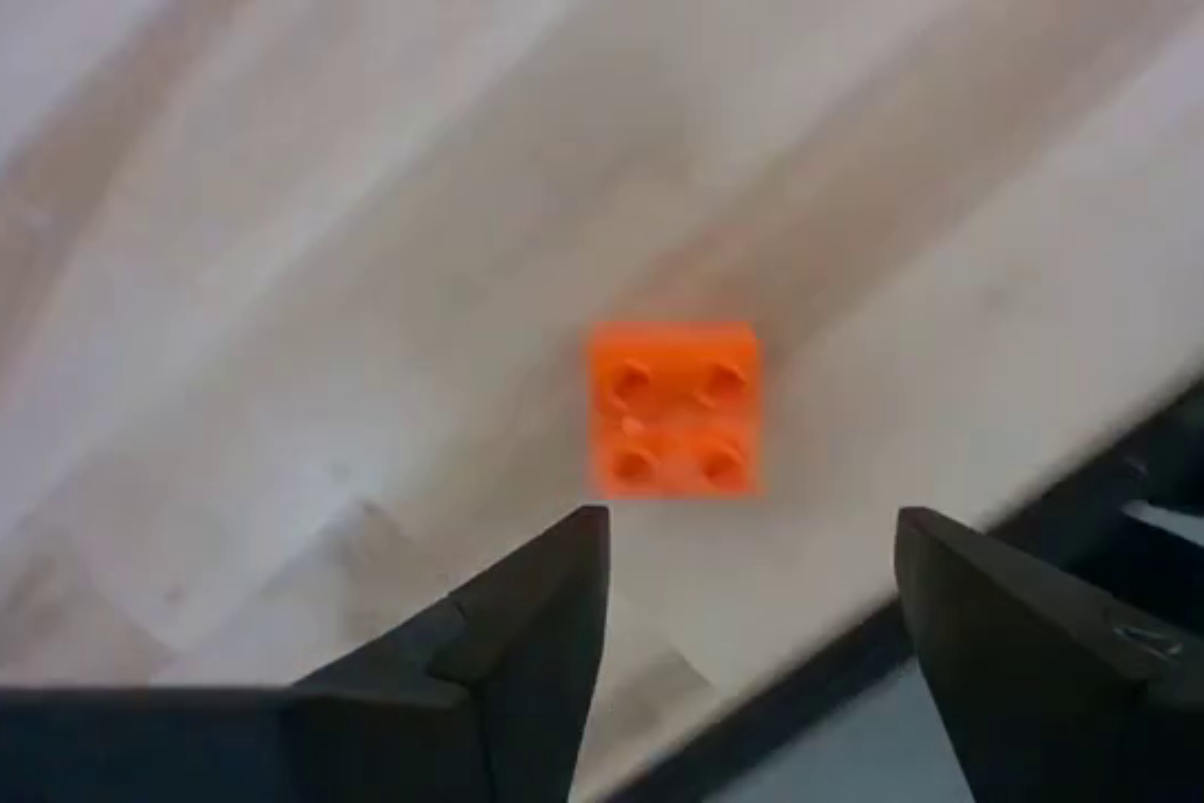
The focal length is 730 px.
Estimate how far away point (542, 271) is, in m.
0.145
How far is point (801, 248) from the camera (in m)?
0.148
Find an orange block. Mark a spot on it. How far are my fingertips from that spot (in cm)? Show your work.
Where the fingertips would meet: at (757, 535), depth ≈ 11.0 cm
Orange block: at (672, 369), depth ≈ 12.8 cm
Forward = object depth - fingertip depth = 12.8 - 11.0 = 1.8 cm
Right of the fingertips ≈ -1.3 cm
Down from the fingertips ≈ -2.6 cm
Total distance = sqrt(forward^2 + right^2 + down^2) = sqrt(1.8^2 + (-1.3)^2 + (-2.6)^2) = 3.4 cm
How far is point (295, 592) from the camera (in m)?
0.163
